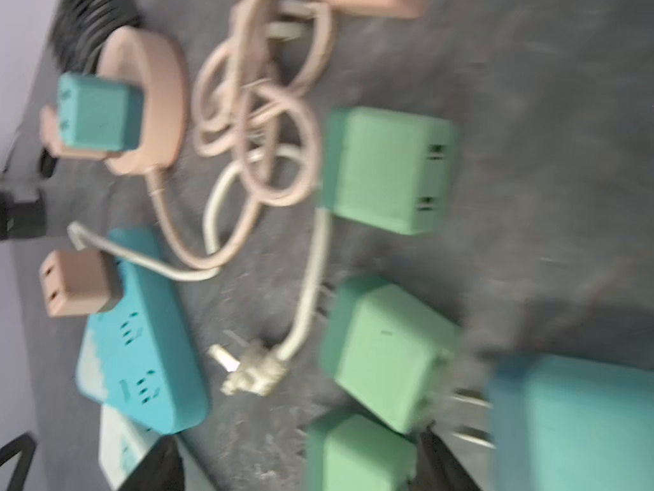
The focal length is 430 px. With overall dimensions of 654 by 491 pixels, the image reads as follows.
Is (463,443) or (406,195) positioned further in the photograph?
(463,443)

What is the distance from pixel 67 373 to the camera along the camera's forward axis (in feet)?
1.718

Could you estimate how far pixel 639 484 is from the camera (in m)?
0.119

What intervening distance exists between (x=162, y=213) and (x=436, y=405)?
0.222 metres

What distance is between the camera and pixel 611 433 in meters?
0.123

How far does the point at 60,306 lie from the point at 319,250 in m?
0.201

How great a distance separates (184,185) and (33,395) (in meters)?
0.587

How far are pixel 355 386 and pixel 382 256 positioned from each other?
53mm

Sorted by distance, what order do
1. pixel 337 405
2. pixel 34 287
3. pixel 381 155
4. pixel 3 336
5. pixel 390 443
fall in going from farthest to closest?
1. pixel 3 336
2. pixel 34 287
3. pixel 337 405
4. pixel 390 443
5. pixel 381 155

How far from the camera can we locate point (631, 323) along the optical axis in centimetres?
13.9

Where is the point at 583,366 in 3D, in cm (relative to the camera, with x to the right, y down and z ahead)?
(7.7, 3.4, 14.0)

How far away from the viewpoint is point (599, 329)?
144 millimetres

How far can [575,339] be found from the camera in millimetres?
148

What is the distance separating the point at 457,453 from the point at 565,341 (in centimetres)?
6.3

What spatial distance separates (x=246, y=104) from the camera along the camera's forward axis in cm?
21.0

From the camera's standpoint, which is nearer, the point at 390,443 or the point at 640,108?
the point at 640,108

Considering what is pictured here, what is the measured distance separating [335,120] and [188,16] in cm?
17.7

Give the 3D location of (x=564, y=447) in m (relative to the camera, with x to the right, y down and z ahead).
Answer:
(0.066, 0.052, 0.130)

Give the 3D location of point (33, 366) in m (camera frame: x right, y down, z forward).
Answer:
(-0.468, 0.178, 0.650)

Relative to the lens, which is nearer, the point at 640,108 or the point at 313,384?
the point at 640,108

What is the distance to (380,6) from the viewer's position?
0.533 ft

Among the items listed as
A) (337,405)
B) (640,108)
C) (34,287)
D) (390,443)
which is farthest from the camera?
(34,287)

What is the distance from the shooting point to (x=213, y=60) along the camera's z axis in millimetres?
254
